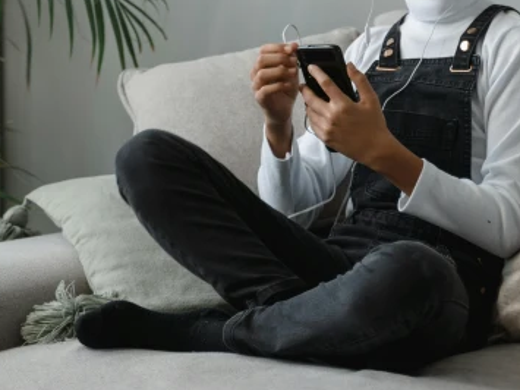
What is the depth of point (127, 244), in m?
2.25
